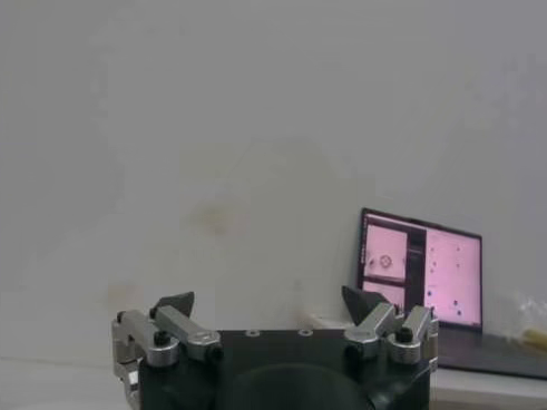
- farther target (the spot at x=207, y=260, the spot at x=397, y=134): The spot at x=397, y=134
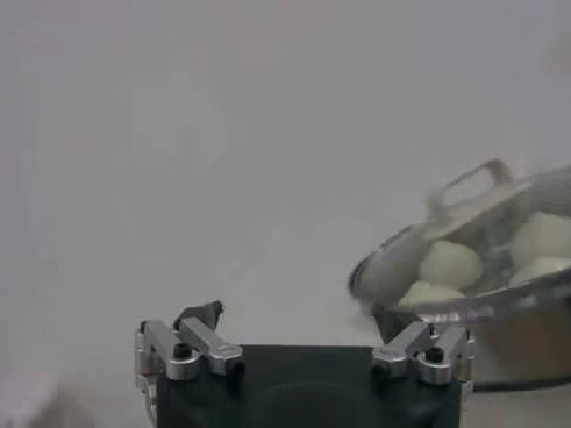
- farther target (the spot at x=562, y=105, the spot at x=549, y=380): The spot at x=562, y=105
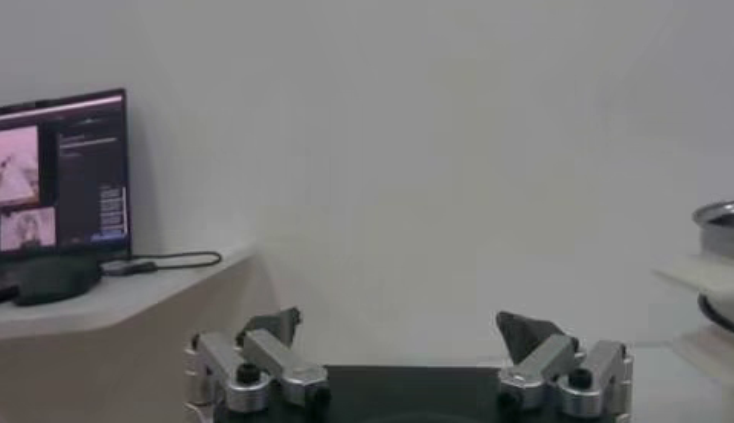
- farther target (the spot at x=143, y=154, the spot at x=619, y=6): The spot at x=143, y=154
